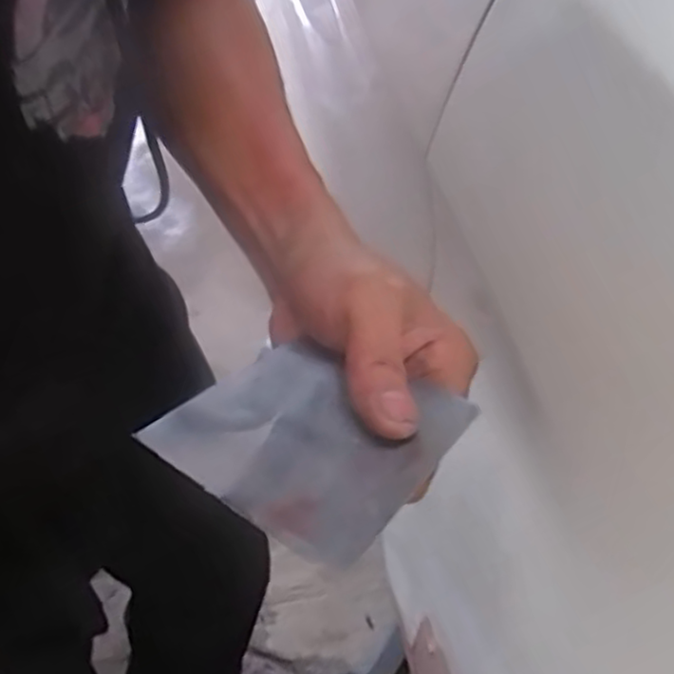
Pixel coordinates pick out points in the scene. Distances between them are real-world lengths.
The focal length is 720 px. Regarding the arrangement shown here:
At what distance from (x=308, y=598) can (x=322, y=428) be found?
100.8cm

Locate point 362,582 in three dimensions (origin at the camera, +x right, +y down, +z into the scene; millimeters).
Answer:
(42, 412, 1207)

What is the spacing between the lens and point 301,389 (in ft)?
0.993

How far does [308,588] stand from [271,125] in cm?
98.6

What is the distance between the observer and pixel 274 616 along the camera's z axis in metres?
1.186

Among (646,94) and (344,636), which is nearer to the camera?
(646,94)

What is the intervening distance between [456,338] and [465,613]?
0.156 metres

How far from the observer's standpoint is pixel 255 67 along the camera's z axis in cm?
40.0

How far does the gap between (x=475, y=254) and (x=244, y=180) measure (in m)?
0.130

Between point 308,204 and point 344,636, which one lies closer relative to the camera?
point 308,204

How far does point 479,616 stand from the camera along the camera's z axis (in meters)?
0.348

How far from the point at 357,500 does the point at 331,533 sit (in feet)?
0.050

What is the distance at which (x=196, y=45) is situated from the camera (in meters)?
0.403

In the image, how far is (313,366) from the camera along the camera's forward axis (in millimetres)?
311

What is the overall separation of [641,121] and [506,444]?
159 millimetres

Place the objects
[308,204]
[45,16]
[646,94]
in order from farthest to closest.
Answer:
[308,204]
[646,94]
[45,16]

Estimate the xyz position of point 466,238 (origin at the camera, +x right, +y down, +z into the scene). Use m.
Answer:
(0.072, -0.055, 0.399)

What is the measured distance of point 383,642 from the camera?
3.765ft

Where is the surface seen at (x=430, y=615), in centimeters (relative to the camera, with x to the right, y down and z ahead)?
(5.2, 15.6, 40.2)

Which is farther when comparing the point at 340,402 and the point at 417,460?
the point at 340,402

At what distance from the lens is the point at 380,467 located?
0.254m

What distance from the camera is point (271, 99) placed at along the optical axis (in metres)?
0.394

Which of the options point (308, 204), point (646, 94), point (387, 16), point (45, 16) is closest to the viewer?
point (45, 16)
